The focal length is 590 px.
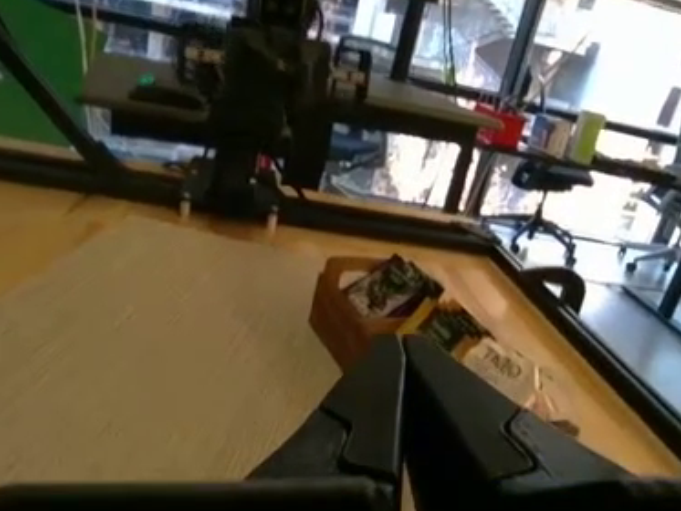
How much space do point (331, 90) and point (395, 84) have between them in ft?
3.435

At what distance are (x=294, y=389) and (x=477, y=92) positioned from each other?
3.615 meters

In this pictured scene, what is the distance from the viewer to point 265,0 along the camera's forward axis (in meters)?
0.562

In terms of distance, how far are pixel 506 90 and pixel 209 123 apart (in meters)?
3.543

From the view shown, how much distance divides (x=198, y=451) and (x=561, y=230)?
3.972 metres

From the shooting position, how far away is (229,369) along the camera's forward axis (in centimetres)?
44.0

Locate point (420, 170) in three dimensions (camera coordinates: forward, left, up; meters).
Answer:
(3.530, -0.481, 0.505)

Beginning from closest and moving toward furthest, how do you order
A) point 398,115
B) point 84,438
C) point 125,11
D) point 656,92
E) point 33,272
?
point 84,438 → point 33,272 → point 398,115 → point 125,11 → point 656,92

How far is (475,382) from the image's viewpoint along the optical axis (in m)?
0.082

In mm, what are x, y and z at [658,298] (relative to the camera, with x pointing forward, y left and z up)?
(3723, -2024, -273)

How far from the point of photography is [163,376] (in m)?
0.412

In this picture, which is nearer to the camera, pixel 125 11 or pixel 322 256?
pixel 322 256

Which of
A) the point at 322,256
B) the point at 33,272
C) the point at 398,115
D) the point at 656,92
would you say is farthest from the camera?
the point at 656,92

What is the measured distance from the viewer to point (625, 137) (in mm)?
4073

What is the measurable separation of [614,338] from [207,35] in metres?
3.035

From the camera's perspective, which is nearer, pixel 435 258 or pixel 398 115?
pixel 435 258

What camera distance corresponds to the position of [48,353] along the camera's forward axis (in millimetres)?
410

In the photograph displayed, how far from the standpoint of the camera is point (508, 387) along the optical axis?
1.205 ft

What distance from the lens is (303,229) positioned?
77.7 centimetres

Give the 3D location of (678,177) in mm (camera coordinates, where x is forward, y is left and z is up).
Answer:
(2736, -1584, 364)

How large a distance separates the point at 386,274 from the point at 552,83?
3.861 m

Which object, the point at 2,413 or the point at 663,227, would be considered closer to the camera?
the point at 2,413

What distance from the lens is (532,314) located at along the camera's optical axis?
67.5 centimetres
